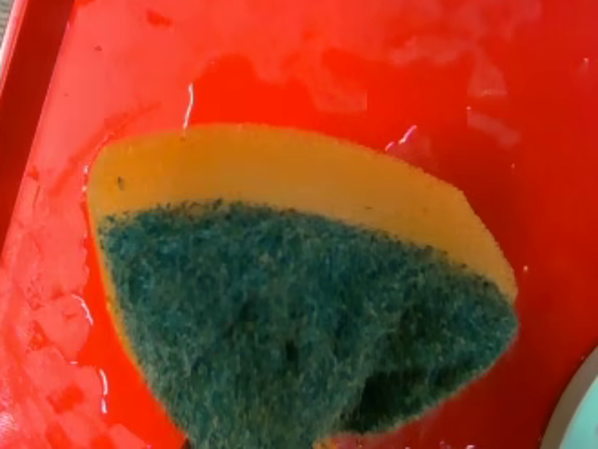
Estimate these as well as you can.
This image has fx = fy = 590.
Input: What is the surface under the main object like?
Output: It is a shiny, wet-looking red surface, like a tray.
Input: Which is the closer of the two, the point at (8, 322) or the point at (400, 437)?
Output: the point at (8, 322)
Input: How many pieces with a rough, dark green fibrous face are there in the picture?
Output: Just one
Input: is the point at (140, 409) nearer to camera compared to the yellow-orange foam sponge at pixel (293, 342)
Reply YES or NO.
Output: NO
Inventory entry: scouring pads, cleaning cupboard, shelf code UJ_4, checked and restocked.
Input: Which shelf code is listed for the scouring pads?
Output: The scouring pads are listed under shelf code UJ_4.
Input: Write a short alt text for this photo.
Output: Close-up of a scouring sponge on wet red plastic
